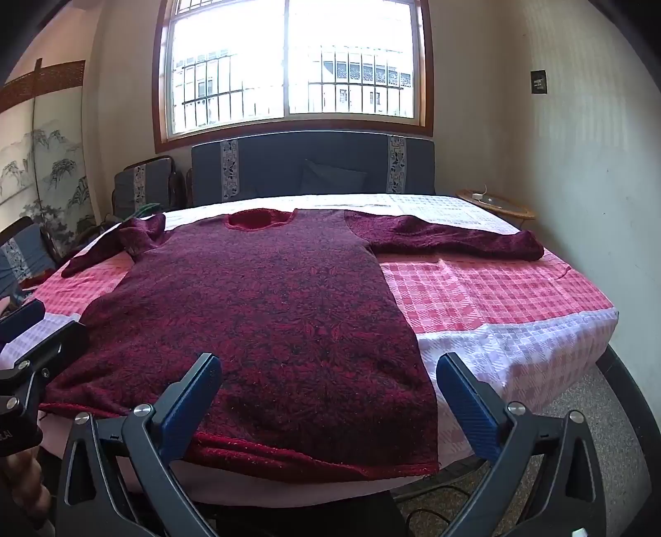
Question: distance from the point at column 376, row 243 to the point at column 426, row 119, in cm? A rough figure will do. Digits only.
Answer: 156

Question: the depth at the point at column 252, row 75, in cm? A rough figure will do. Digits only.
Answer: 133

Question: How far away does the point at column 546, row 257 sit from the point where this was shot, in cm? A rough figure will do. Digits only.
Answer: 42

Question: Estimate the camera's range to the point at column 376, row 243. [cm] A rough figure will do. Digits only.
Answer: 41

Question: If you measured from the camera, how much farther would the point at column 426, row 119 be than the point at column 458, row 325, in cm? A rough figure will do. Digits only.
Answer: 114

